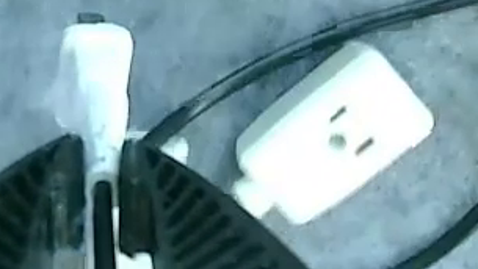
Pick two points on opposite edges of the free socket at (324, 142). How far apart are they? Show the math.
Physical size ≈ 3.3 cm
Edges: (285, 95), (361, 188)
Size in the image = sqrt((361 - 285)^2 + (188 - 95)^2) = 120 px
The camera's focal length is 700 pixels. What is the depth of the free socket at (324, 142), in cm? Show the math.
Distance from the camera = focal length * physical size / size in the image = 700 * 3.3 / 120 = 19.2 cm
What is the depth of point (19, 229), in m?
0.104
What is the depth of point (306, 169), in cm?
19.7
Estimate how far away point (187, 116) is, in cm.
20.8
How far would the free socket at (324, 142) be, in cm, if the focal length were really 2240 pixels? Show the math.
Distance from the camera = focal length * physical size / size in the image = 2240 * 3.3 / 120 = 61.6 cm
